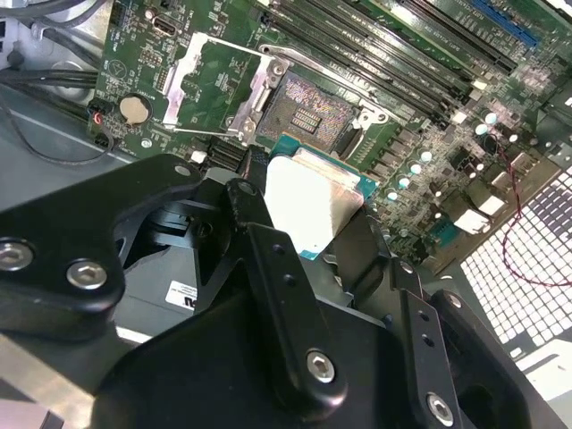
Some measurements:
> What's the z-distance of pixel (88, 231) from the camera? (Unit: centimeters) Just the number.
6.8
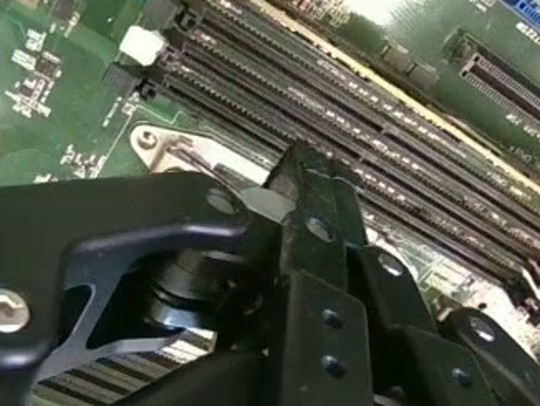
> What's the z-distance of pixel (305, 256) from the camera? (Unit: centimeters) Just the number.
11.1
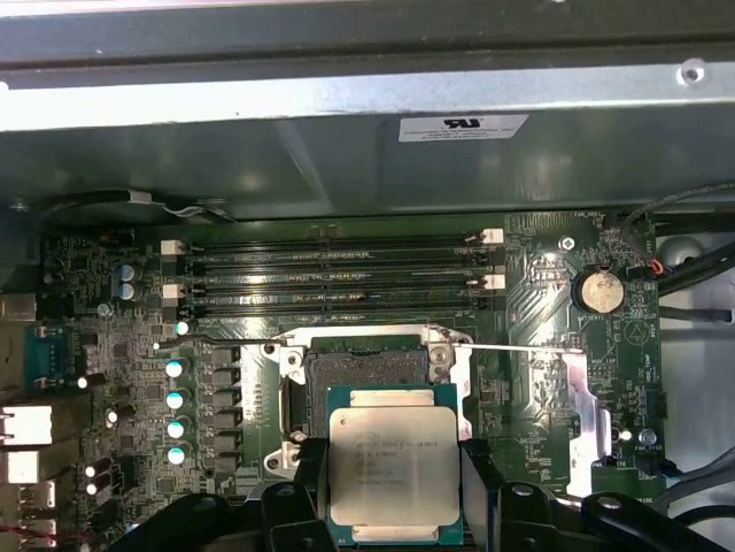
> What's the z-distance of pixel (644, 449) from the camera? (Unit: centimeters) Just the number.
21.8
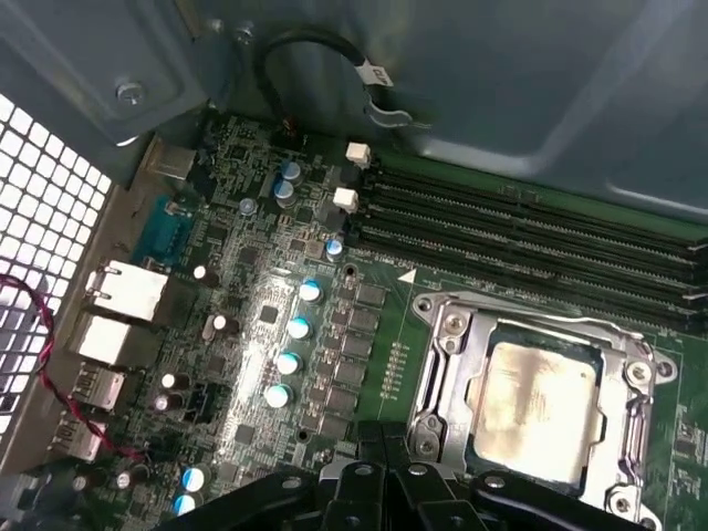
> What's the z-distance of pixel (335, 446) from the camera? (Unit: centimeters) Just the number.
16.3
